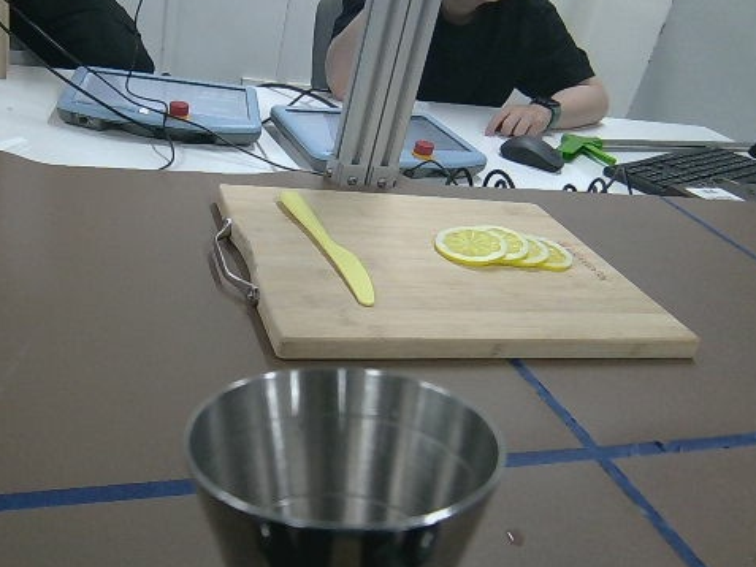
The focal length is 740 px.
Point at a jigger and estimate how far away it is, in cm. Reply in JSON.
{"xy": [344, 480], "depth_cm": 14.3}
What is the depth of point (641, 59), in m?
2.310
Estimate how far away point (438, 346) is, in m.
0.490
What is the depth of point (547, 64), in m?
1.540
